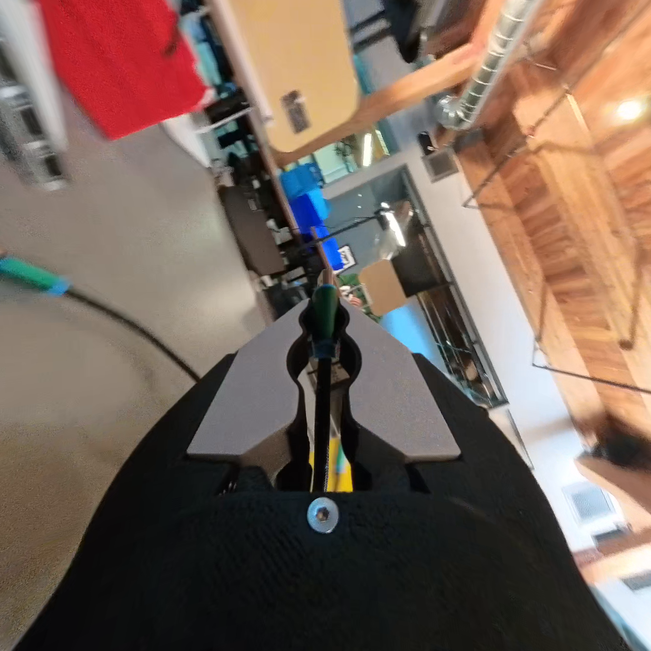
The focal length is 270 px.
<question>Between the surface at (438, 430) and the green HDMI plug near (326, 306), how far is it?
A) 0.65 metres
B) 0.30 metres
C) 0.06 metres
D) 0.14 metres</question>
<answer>C</answer>
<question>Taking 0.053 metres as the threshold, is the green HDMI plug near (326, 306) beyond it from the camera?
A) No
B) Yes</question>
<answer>B</answer>
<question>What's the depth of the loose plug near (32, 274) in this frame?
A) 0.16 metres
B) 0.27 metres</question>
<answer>A</answer>
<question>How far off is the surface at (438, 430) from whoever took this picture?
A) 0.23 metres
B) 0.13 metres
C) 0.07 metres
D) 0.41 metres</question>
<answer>C</answer>
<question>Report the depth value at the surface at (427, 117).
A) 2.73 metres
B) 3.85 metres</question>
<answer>B</answer>
